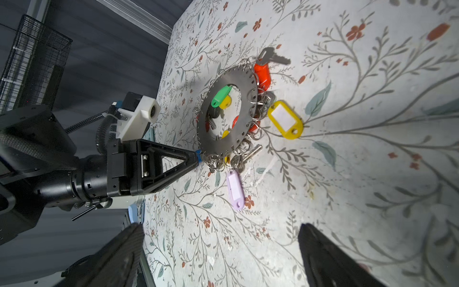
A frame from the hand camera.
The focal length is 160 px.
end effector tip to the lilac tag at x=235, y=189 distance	113 millimeters.
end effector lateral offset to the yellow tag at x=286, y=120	70 millimeters right.
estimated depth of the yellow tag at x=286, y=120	168 millimeters.
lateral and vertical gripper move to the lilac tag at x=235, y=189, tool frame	21 millimeters right / 57 millimeters down.
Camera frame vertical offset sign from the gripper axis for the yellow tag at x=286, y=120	Up.
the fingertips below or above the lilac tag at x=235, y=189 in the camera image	Below.
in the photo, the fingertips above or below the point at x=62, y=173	Below.
